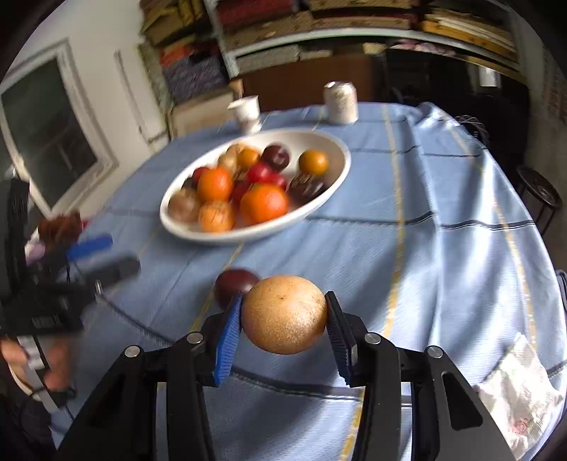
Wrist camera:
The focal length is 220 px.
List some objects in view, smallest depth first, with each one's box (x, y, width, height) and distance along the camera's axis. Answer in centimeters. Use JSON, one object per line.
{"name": "red fruit", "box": [246, 162, 27, 21], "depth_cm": 21.7}
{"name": "red fruit", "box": [268, 172, 19, 19], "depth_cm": 23.1}
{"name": "red fruit", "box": [231, 180, 20, 29], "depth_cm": 23.5}
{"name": "red fruit", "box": [192, 166, 18, 21], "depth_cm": 25.8}
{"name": "white oval bowl", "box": [160, 129, 191, 115], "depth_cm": 32.7}
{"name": "white can", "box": [324, 82, 34, 42], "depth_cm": 35.8}
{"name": "white paper cup", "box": [228, 95, 33, 39], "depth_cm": 44.0}

